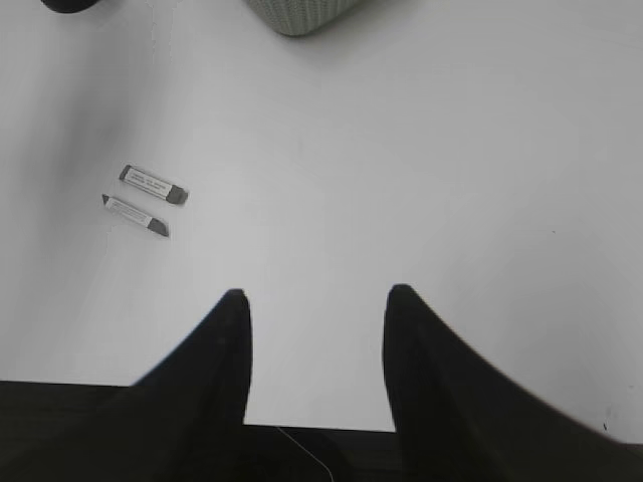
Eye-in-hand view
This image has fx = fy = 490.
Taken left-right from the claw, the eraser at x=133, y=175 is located 0.160 metres to the left.
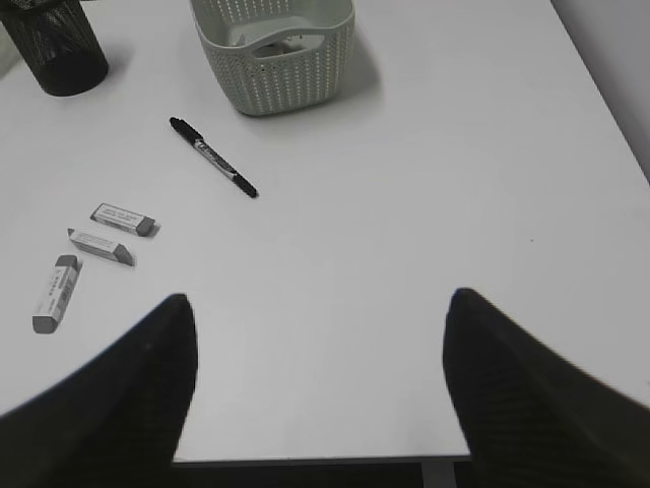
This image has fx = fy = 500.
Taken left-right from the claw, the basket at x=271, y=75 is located 0.041 metres to the left.
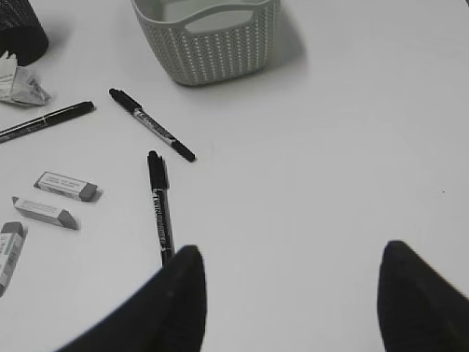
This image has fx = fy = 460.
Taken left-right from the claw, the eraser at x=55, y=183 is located 0.214 metres to the left.
